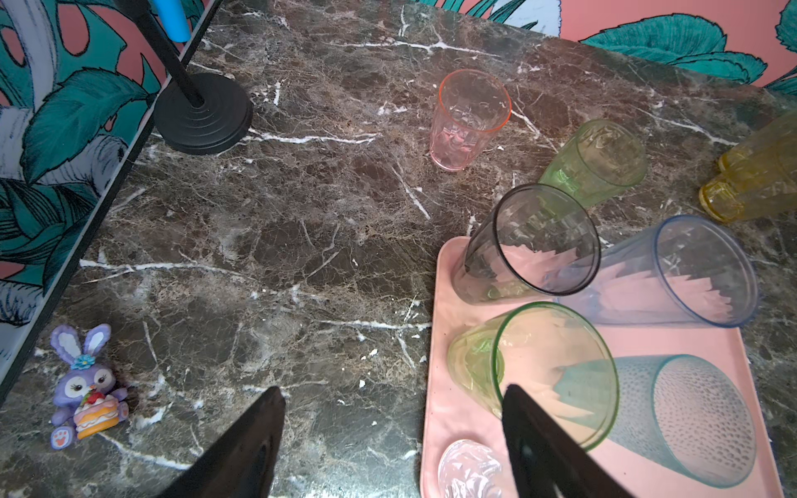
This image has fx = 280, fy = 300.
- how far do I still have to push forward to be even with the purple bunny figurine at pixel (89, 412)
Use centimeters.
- Around 8.8 centimeters to go.
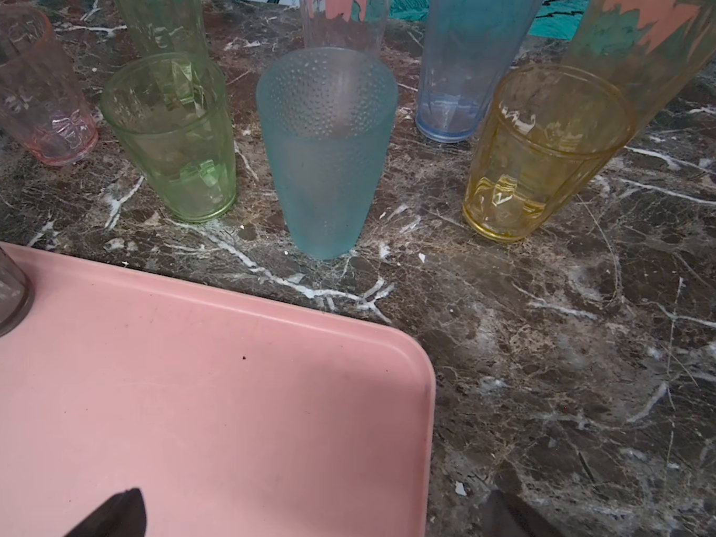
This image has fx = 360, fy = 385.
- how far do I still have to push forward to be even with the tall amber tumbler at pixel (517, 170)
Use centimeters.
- Around 17.9 centimeters to go.
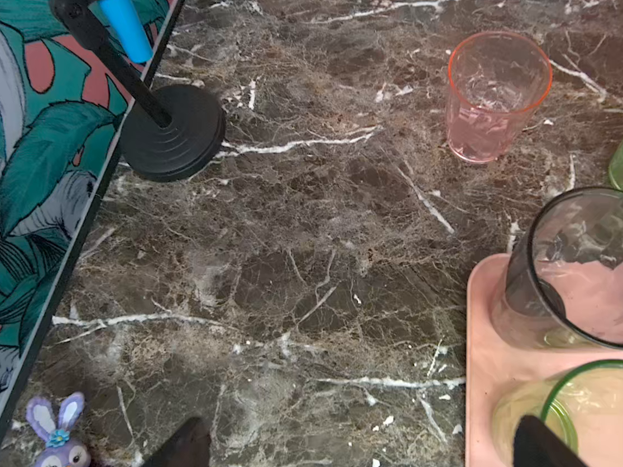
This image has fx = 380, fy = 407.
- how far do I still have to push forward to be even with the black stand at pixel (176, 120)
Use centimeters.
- Around 35.4 centimeters to go.
